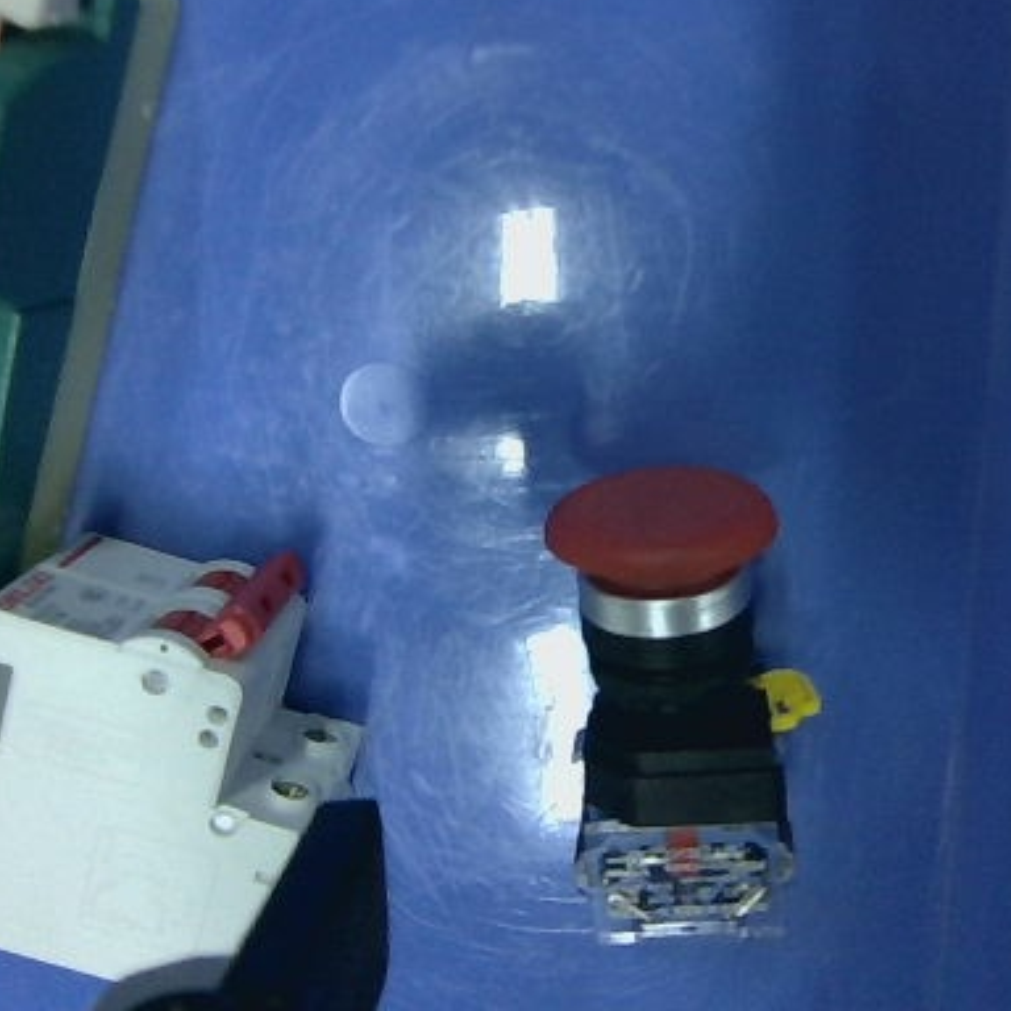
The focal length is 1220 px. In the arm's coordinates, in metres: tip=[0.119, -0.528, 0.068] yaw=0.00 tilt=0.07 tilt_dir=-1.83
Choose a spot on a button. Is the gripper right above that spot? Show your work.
Button: at (667, 696)
Where the gripper would land: (733, 682)
Error right in the image: about -0.011 m
Error up in the image: about -0.001 m
Image right, in the arm's axes = (cos(yaw), sin(yaw)) = (cos(0.00), sin(0.00)) = (1.000, 0.000)
Image up, in the arm's axes = (-sin(yaw), cos(yaw)) = (0.000, 1.000)
Move = error right * image right + error up * image up = -0.011 * (1.000, 0.000) + (-0.001) * (0.000, 1.000) = (-0.011, -0.001) m
Goal = tip + move = (0.119, -0.528) + (-0.011, -0.001) = (0.108, -0.529) m
Distance to move = sqrt((-0.011)^2 + (-0.001)^2) = 0.011 m
Lined up (within 0.02 m)? 0.011 < 0.02, so yes
